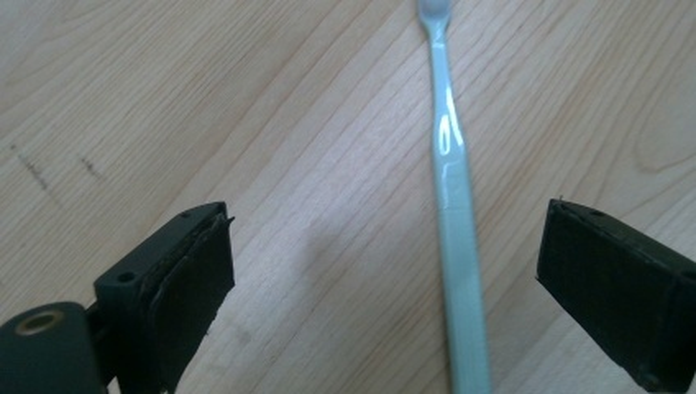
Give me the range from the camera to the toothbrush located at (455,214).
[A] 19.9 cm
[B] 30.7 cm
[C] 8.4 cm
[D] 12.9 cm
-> [D]
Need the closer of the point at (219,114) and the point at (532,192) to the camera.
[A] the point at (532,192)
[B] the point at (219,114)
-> [A]
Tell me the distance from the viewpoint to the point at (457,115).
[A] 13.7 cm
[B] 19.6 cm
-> [A]
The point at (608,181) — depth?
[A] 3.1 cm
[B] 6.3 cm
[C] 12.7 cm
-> [C]
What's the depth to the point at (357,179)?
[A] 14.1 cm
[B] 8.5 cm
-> [A]
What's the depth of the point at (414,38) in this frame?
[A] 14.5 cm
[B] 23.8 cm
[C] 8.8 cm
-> [A]
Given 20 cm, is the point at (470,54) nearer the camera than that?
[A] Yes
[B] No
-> [A]
